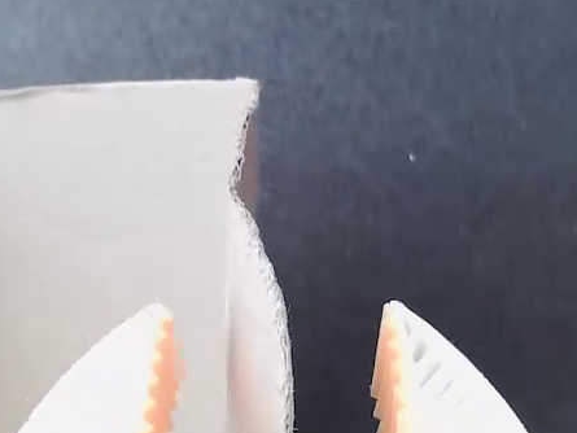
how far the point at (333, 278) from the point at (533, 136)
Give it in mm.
About 94 millimetres, straight-line.

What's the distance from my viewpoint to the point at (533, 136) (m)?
It's about 0.255 metres away.

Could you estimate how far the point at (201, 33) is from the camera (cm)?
It's roughly 30.5 centimetres from the lens.

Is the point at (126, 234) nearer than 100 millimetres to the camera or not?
no

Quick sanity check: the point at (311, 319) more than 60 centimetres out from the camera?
no

